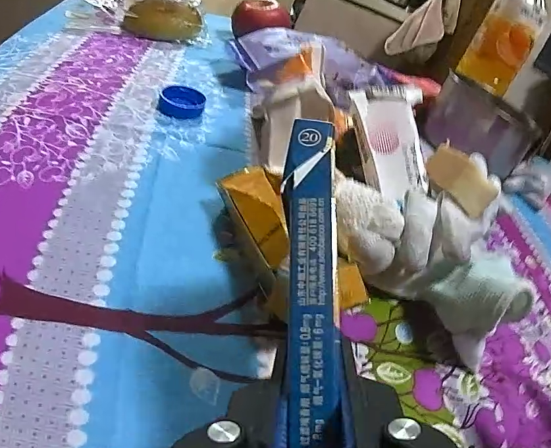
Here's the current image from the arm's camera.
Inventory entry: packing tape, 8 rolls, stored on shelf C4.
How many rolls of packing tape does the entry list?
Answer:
8 rolls
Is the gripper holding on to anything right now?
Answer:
Yes, it is holding a narrow blue carton with printed text on it.
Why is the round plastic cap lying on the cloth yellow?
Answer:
It's actually blue, not yellow.
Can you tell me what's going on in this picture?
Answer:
A gripper holds up a printed carton over a table with a colourful patterned cloth, where crumpled packaging, fabric items and an apple are lying around.
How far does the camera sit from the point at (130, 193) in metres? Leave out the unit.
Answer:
0.228
